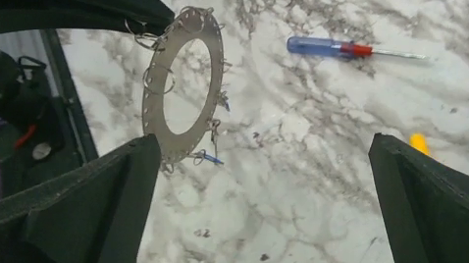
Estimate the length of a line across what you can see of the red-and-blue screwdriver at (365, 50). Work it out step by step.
Actual size ≈ 19.0 cm
Edges: (286, 43), (427, 57)
Size in pixels = √((427 - 286)² + (57 - 43)²) = 142 px
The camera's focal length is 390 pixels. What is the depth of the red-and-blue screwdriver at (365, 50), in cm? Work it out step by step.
Distance from the camera = focal length · actual size / size in pixels = 390 · 19.0 / 142 = 52.2 cm
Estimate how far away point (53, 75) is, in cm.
69.0
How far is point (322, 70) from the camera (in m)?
0.53
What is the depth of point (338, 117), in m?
0.49
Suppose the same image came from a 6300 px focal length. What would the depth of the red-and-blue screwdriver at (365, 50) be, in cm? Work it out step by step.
Distance from the camera = focal length · actual size / size in pixels = 6300 · 19.0 / 142 = 843.0 cm
